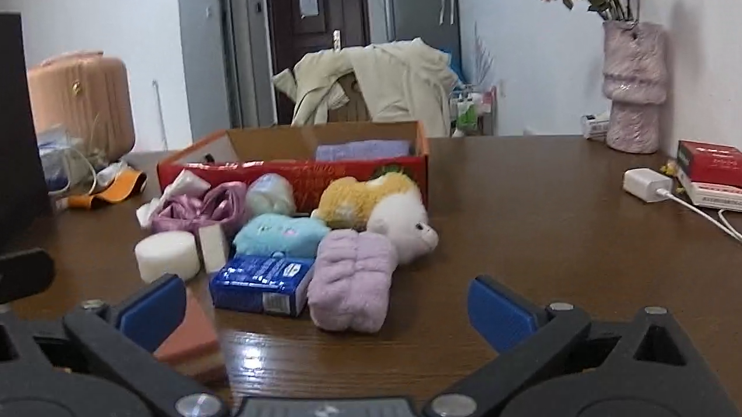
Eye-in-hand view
1. Let's figure out how wide the lilac cloth @ (348, 294) is. [inches]
2.1
2. I'm wondering how far the lilac cloth @ (348, 294) is from the red cardboard box @ (267, 149). [inches]
18.0
